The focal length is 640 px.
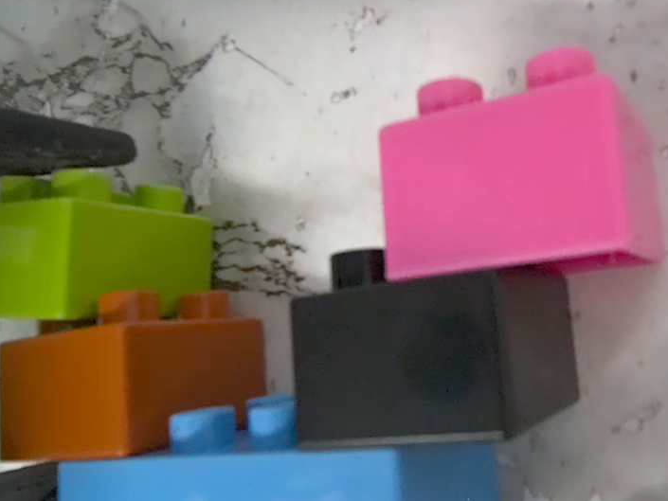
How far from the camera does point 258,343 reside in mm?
129

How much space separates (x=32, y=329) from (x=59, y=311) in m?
0.064

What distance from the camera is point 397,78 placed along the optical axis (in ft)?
0.395

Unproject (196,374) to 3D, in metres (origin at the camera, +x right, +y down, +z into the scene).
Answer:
(-0.022, 0.020, 0.118)

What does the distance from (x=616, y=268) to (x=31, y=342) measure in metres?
0.097

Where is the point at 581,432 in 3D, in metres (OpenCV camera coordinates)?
(0.040, 0.027, 0.096)

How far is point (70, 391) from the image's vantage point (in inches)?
4.54

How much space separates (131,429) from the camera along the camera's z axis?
0.108m

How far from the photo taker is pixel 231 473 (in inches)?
3.70

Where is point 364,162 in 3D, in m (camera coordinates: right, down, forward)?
(0.007, -0.016, 0.123)

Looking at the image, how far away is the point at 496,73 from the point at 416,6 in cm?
2.2

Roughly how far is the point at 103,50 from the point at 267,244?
0.225 feet

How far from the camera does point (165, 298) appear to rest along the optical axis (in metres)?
0.130

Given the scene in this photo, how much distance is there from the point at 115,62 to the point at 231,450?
10.4 centimetres

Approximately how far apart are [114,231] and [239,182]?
0.027 metres

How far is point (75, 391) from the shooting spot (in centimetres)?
11.5

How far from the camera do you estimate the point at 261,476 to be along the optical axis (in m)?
0.091

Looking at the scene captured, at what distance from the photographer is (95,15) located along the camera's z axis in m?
0.173
